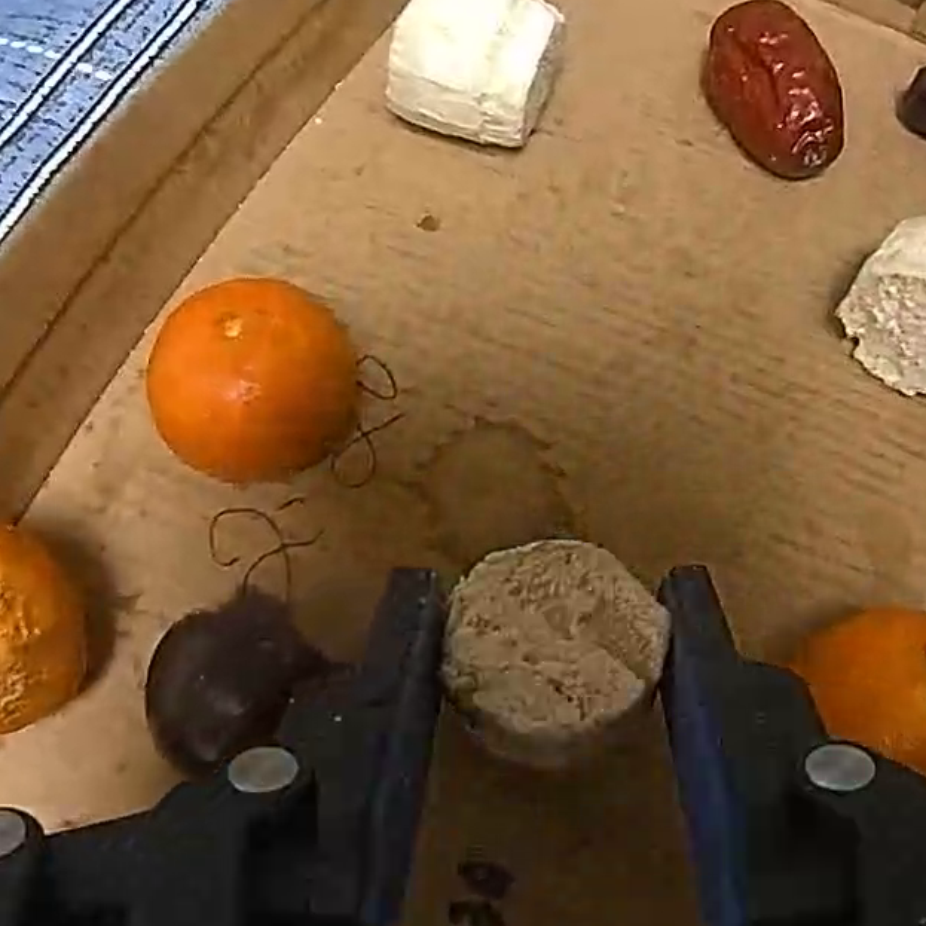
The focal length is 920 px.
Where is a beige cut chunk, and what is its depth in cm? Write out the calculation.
Position in the image: (552, 644)
Opposite edges: (466, 723), (629, 572)
Size in the image = sqrt((629 - 466)^2 + (723 - 572)^2) = 222 px
Actual size ≈ 2.7 cm
Depth = focal length * actual size / size in the image = 920 * 2.7 / 222 = 11.2 cm
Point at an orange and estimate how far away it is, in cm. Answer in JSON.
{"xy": [913, 699], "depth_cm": 10.7}
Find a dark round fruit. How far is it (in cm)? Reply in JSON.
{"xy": [222, 684], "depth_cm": 10.7}
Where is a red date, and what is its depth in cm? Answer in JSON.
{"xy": [773, 83], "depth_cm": 18.7}
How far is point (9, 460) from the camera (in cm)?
13.0
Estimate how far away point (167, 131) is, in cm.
15.1
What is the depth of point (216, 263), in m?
0.168
